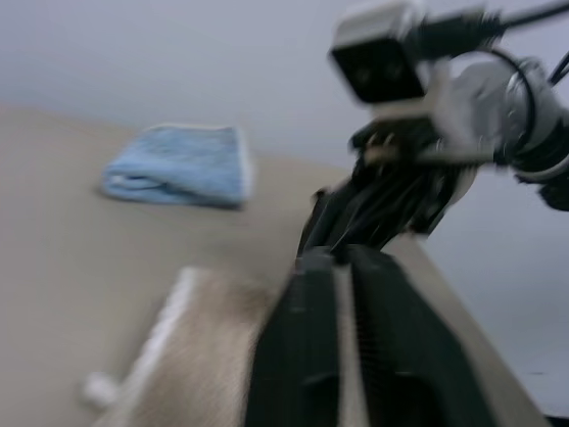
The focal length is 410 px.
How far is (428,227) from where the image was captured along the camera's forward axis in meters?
0.224

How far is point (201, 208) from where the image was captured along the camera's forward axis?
40.9 centimetres

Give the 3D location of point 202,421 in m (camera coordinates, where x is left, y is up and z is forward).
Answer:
(0.038, -0.098, 0.187)

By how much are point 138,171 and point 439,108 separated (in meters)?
0.306

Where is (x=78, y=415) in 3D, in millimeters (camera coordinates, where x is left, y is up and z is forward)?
(94, -92, 182)

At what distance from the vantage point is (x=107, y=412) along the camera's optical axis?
18.3 cm

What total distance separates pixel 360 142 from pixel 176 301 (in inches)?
6.06

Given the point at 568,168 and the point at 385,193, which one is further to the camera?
the point at 568,168

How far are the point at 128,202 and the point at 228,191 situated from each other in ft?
0.318

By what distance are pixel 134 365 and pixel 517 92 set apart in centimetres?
28.5

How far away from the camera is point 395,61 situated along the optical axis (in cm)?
18.1

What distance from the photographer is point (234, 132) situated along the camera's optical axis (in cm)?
47.8

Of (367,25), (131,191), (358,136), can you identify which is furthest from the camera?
(131,191)

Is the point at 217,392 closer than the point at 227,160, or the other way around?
the point at 217,392

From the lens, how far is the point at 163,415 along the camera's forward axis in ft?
0.611

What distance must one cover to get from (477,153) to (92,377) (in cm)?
23.0

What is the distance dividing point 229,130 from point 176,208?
0.131 metres

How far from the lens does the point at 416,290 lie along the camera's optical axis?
0.248 feet

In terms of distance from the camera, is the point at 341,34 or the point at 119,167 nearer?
the point at 341,34

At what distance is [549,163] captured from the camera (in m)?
0.299

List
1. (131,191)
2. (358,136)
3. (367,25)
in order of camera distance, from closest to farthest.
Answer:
(367,25)
(358,136)
(131,191)

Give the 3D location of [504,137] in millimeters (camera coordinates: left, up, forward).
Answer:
(-145, 50, 260)

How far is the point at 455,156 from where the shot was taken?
207 millimetres
